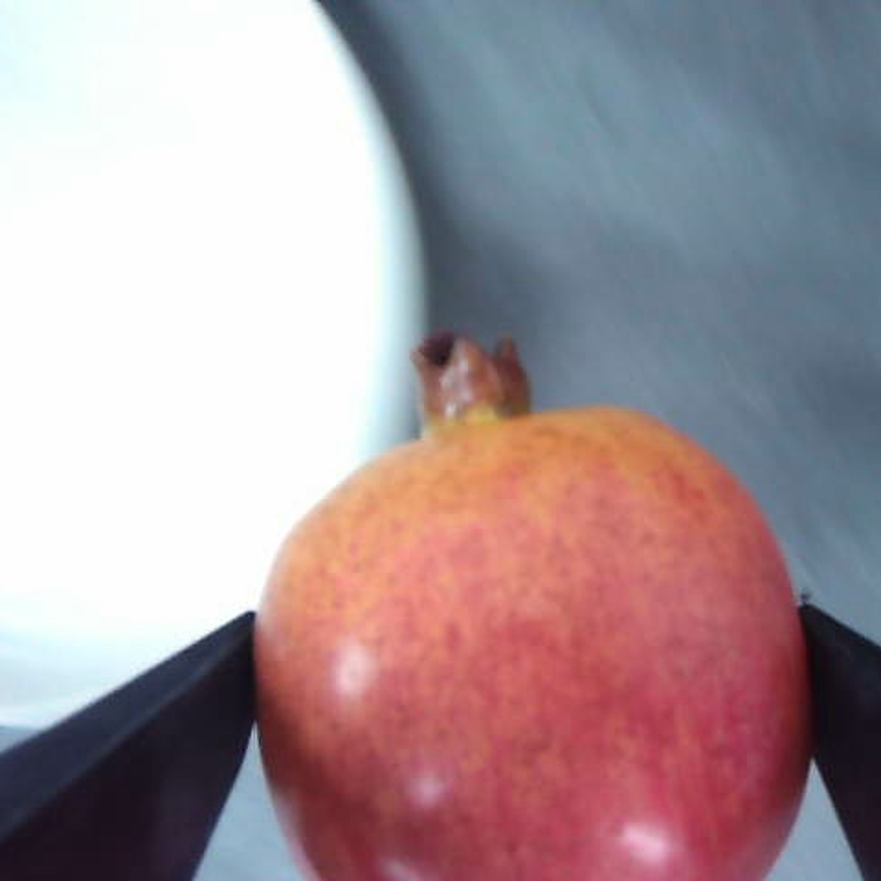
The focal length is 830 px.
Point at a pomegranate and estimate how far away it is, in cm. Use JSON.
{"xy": [531, 650], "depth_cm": 9.1}
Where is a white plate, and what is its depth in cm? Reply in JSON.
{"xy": [175, 320], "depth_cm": 20.9}
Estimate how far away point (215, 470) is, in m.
0.211
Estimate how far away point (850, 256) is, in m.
0.197
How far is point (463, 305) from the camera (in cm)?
20.7
